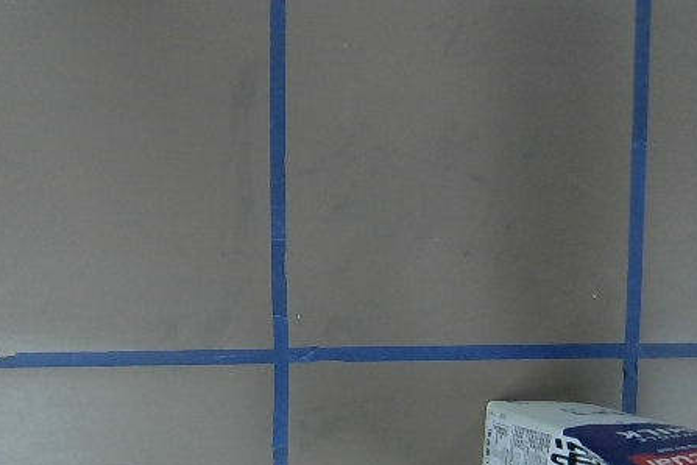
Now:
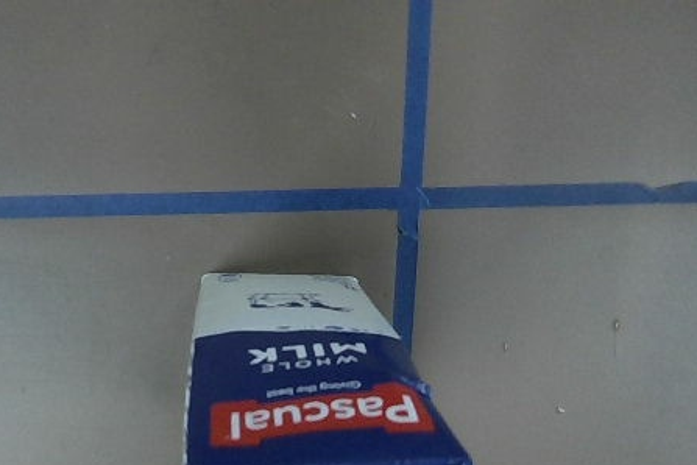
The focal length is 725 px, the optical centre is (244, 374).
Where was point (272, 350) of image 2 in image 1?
[631, 432]
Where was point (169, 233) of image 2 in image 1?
[466, 372]
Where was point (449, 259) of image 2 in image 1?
[659, 392]
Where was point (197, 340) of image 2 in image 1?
[569, 430]
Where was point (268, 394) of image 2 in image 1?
[658, 451]
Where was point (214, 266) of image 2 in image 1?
[496, 396]
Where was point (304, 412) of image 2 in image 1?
[692, 458]
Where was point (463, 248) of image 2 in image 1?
[668, 384]
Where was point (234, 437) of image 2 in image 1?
out of view
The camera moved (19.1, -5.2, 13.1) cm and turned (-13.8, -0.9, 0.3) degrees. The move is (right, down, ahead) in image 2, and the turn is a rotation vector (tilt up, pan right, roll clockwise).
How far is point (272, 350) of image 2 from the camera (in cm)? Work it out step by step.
Same point in image 1: (631, 432)
Lens distortion: small
Corrected for the turn = (631, 432) rotated by (13.8, 0.9, -0.3) degrees = (650, 254)
Parallax in x = 650 - 272 = 378 px
Pixels from centre = 650 - 244 = 406 px
Depth = (focal length * move right - pixels from centre * move ahead) / parallax = (725 * 19.1 - 406 * 13.1) / 378 = (13847.5 - 5318.6) / 378 = 8528.9 / 378 = 22.6 cm
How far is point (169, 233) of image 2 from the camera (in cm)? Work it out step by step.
Same point in image 1: (466, 372)
Lens distortion: small
Corrected for the turn = (466, 372) rotated by (13.8, 0.9, -0.3) degrees = (485, 192)
Parallax in x = 485 - 169 = 316 px
Pixels from centre = 485 - 244 = 241 px
Depth = (focal length * move right - pixels from centre * move ahead) / parallax = (725 * 19.1 - 241 * 13.1) / 316 = (13847.5 - 3157.1) / 316 = 10690.4 / 316 = 33.8 cm
